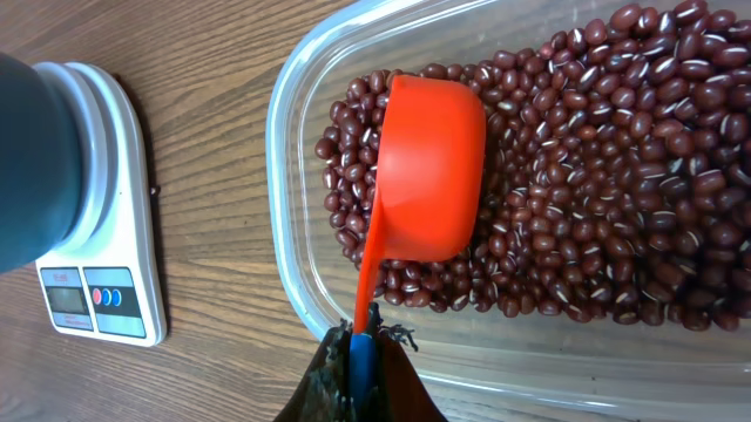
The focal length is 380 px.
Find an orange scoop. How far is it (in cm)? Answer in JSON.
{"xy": [431, 151], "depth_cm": 11.2}
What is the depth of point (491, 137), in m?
0.14
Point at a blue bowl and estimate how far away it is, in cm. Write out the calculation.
Location: (40, 148)
Edge pixels: (41, 80), (41, 256)
Size in pixels = 256 - 80 = 176 px
Actual size ≈ 11.5 cm
Depth = focal length · actual size / size in pixels = 380 · 11.5 / 176 = 24.8 cm
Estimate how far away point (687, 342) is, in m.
0.14
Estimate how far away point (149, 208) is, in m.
0.28
